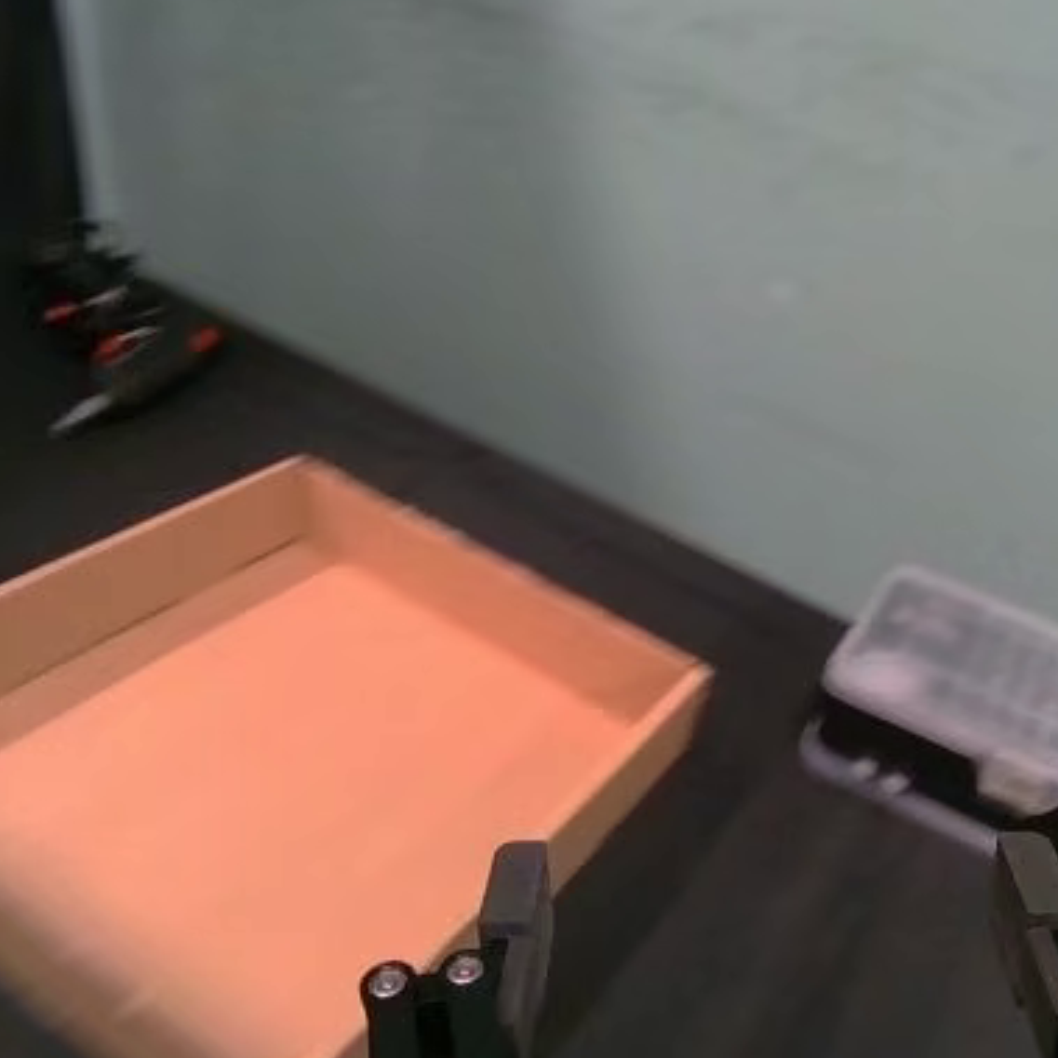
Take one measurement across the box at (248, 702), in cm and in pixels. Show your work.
Physical size ~ 21.1 cm
Endpoints: (15, 989), (405, 511)
Apparent size = sqrt((405 - 15)**2 + (989 - 511)**2) = 617 px
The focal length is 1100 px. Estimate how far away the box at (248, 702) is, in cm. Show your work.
Distance from the camera = focal length * physical size / apparent size = 1100 * 21.1 / 617 = 37.6 cm
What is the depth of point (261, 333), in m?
0.636
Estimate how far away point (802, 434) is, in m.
0.802
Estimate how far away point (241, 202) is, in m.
1.024
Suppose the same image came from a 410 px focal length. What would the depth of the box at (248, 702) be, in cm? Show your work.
Distance from the camera = focal length * physical size / apparent size = 410 * 21.1 / 617 = 14.0 cm
